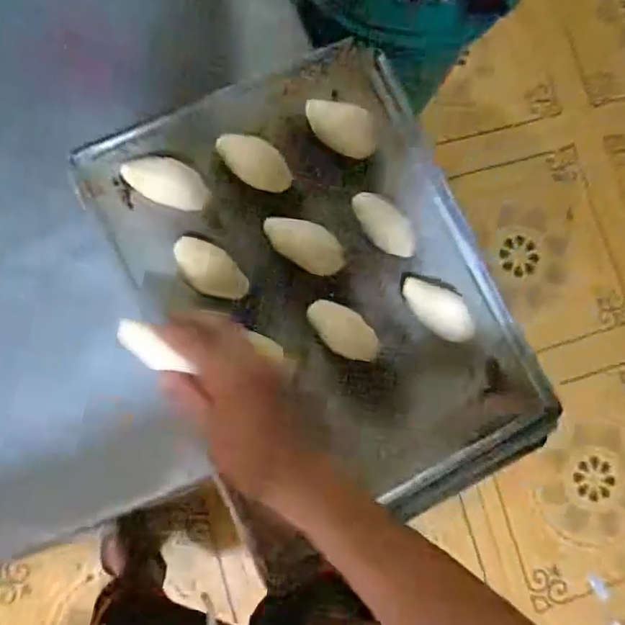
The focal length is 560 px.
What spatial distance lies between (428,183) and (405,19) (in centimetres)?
55.9

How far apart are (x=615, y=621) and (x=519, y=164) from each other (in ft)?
3.877

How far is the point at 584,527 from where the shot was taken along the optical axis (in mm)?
1387

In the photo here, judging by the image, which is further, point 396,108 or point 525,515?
point 525,515

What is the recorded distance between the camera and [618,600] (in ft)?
4.453

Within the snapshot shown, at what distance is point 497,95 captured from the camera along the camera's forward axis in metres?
1.548

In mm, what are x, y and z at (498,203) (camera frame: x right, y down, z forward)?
(532, -312, 1600)

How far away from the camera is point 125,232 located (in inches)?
21.57

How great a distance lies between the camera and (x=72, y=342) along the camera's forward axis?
74.5cm

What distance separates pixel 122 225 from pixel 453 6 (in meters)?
0.754

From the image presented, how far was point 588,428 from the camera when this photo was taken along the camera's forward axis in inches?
58.47

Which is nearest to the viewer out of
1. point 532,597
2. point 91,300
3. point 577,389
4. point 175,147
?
point 175,147

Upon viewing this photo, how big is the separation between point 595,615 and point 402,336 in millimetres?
1194

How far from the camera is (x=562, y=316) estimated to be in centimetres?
153.3

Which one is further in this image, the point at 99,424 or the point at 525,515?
the point at 525,515

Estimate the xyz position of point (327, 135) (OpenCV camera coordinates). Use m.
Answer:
(0.015, -0.183, 0.579)

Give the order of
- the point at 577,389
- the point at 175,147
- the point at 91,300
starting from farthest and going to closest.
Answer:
the point at 577,389 > the point at 91,300 > the point at 175,147

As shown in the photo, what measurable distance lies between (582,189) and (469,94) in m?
0.402

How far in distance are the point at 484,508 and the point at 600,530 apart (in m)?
0.297

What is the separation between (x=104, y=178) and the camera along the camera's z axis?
1.761 feet

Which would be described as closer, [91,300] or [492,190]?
[91,300]

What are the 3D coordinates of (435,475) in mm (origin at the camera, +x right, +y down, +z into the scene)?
(122, 162, 556)

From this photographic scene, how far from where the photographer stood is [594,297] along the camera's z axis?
1.468 meters
